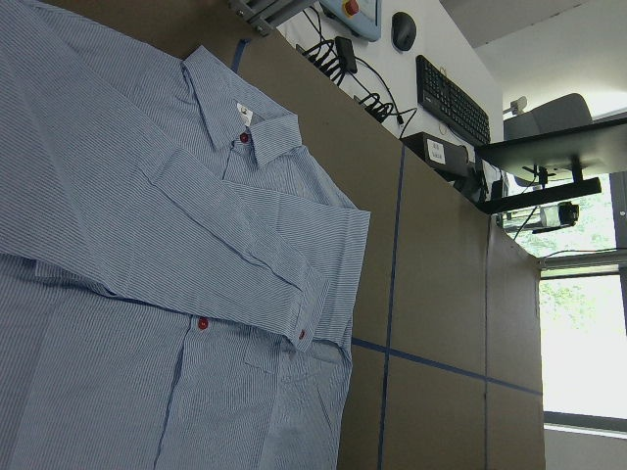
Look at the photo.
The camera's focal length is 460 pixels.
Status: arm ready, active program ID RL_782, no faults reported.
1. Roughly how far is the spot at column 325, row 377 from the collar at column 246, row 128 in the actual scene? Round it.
0.36m
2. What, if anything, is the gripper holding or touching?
No gripper fingers can be clearly seen, and nothing appears to be held.
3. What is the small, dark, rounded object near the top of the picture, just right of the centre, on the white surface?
A computer mouse.
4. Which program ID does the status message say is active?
The active program ID is RL_782.
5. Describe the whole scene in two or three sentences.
A blue, finely striped shirt with red buttons lies on a brown surface marked with dark blue lines, with one sleeve folded across its front. Beyond it is a white surface with a keyboard, a mouse and some cables, along with a monitor seen from the side. Bright windows are visible at the right.
